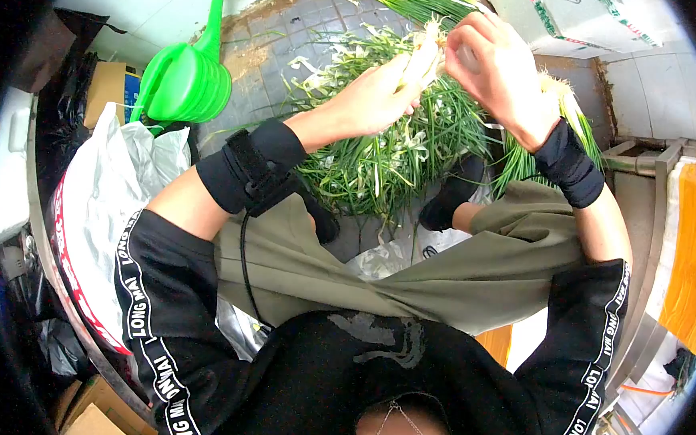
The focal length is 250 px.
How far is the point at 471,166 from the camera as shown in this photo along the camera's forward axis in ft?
2.256

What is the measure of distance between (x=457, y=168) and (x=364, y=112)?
1.843 feet

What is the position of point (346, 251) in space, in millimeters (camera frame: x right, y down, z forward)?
(-6, 110, 799)

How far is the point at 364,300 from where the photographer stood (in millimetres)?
396

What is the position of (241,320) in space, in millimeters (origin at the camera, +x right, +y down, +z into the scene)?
(-288, 275, 573)

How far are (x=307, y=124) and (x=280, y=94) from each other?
57.8 cm

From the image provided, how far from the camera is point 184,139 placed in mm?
560

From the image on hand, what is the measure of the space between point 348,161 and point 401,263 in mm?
305

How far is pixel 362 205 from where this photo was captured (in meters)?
0.731

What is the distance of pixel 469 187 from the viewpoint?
732 millimetres

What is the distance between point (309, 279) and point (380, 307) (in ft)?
0.432

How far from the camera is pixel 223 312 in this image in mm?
504

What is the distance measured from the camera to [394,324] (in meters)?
0.377

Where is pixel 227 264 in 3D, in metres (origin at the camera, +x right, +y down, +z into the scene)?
(-0.147, 0.057, 0.269)

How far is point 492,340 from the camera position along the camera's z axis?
0.689 m

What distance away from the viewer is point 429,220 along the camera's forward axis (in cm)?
76.5

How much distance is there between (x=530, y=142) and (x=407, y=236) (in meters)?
0.605

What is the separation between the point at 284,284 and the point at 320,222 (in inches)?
18.06
